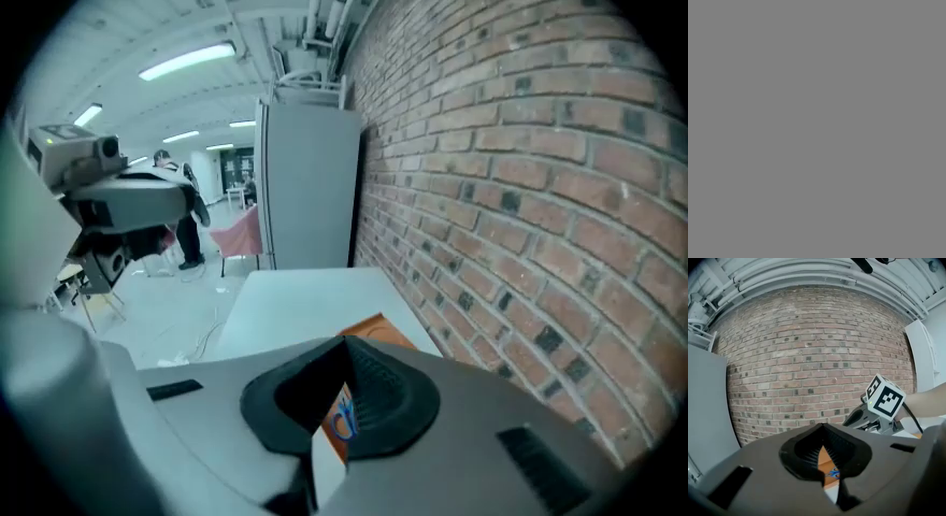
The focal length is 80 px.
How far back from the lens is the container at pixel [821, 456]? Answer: It's about 32.0 cm away.
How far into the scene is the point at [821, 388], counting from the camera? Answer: That's 54.5 cm.
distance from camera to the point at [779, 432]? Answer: About 53.9 cm from the camera.
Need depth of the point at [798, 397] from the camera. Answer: Approximately 54.1 cm.
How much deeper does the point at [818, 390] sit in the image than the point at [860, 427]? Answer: It's 38.6 cm farther away.
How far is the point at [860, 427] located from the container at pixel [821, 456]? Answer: Estimated: 32.4 cm.
